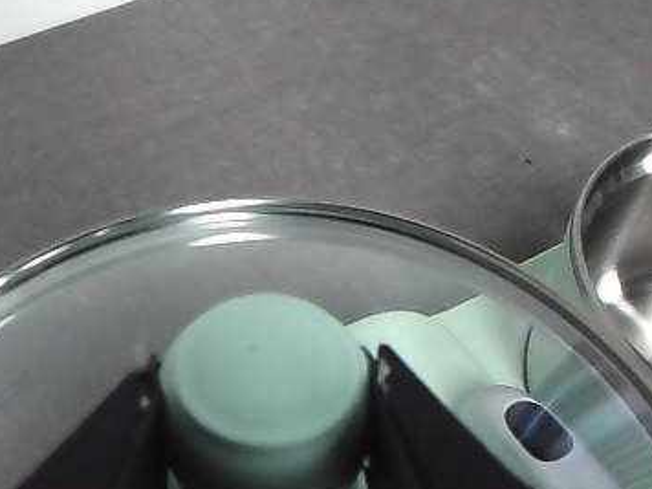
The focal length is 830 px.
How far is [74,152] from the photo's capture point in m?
0.533

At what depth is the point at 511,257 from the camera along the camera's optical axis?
0.498 m

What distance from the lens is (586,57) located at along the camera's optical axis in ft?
1.986

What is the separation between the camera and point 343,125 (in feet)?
1.824

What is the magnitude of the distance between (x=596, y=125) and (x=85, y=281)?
461 mm

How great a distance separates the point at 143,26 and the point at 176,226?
473 millimetres

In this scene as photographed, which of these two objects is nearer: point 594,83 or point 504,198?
point 504,198

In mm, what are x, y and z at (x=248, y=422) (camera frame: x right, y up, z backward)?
(-10, -22, -105)

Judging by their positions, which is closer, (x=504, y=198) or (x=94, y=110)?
(x=504, y=198)

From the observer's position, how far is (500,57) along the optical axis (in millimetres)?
603

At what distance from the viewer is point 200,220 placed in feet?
0.615

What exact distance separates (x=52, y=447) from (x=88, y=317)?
0.087 feet

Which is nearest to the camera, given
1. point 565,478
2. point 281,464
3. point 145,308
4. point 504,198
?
point 281,464

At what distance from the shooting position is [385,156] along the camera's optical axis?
54.1 centimetres

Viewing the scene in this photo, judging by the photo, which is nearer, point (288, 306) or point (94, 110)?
point (288, 306)

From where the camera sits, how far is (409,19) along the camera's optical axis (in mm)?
626

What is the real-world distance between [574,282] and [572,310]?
15.7 centimetres

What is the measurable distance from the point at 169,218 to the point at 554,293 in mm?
84

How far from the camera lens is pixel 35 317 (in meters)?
0.169

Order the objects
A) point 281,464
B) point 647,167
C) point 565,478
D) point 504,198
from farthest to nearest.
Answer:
point 504,198, point 647,167, point 565,478, point 281,464

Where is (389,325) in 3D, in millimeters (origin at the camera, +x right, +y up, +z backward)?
(13, -17, -179)

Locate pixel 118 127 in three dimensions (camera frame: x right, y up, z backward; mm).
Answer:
(-140, 79, -550)

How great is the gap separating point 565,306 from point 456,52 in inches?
18.07
